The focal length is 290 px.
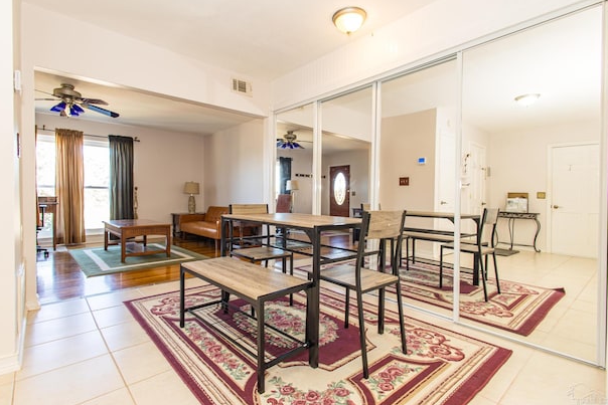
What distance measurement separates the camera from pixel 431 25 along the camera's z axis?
8.43 ft

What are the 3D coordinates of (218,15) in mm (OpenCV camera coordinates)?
(-808, -1777, 2755)

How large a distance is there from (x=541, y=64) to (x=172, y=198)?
726cm

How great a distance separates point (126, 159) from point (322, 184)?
498 cm

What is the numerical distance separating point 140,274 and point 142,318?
4.96ft

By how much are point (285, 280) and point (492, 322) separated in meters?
1.81

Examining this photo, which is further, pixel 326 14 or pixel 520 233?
pixel 520 233

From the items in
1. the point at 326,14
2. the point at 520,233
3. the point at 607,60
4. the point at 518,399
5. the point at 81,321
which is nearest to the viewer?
the point at 518,399

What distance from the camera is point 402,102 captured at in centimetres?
331

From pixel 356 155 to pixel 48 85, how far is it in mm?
4577

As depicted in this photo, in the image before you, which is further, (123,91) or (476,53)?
(123,91)

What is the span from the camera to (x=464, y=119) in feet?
9.35

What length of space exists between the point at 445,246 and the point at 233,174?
461 centimetres

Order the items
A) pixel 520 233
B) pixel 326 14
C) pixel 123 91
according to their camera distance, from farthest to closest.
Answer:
1. pixel 123 91
2. pixel 520 233
3. pixel 326 14

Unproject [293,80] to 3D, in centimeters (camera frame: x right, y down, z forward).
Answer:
(-15, -170, 406)

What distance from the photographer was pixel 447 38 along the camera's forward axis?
245 cm

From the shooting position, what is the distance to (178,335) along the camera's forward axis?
82.4 inches

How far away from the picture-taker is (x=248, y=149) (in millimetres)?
5937

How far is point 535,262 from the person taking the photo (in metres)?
3.26

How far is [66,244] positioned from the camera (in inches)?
227

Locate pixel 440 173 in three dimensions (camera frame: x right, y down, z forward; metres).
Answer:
(1.53, -0.33, 3.29)

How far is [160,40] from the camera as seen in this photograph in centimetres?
319
